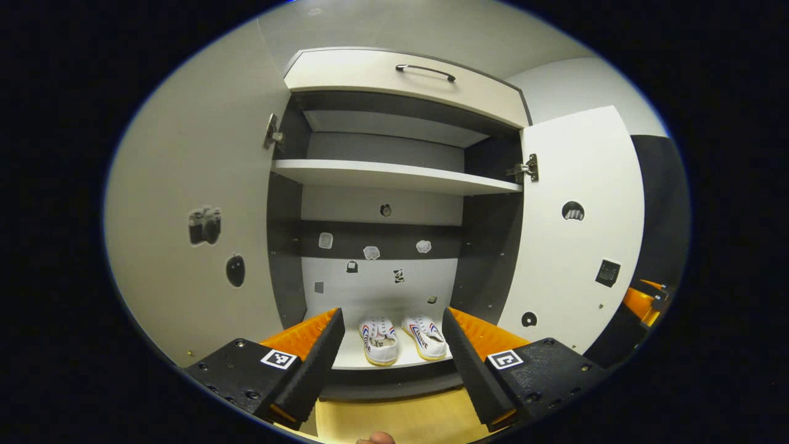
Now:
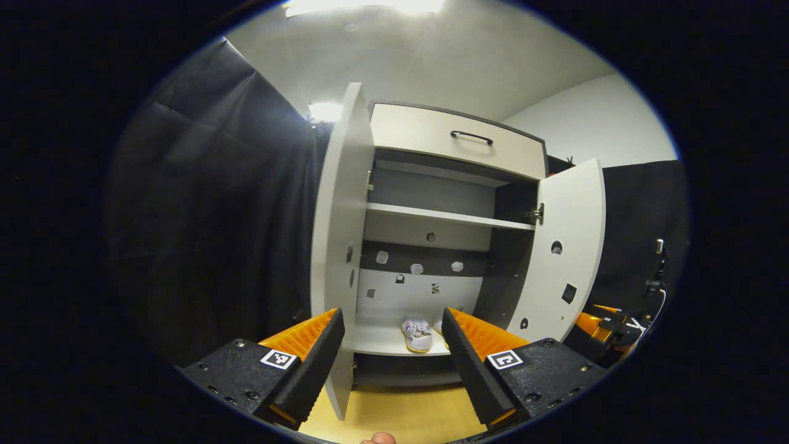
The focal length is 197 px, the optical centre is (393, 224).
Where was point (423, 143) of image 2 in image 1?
[361, 78]
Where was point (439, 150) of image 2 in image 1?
[382, 84]
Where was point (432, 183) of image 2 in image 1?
[383, 143]
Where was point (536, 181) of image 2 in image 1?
[518, 129]
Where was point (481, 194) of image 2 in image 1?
[446, 154]
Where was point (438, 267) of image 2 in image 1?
[399, 249]
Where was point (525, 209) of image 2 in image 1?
[506, 167]
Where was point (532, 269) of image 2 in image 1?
[528, 244]
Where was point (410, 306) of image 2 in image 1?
[369, 302]
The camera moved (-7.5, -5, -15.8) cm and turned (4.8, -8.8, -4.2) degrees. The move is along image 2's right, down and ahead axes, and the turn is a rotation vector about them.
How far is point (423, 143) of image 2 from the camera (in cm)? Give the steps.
Same point in image 1: (361, 78)
Lens distortion: too large to triangulate
Estimated depth ≈ 44.1 cm
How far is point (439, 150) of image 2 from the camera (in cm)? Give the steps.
Same point in image 1: (382, 84)
Lens distortion: too large to triangulate
Estimated depth ≈ 44.1 cm
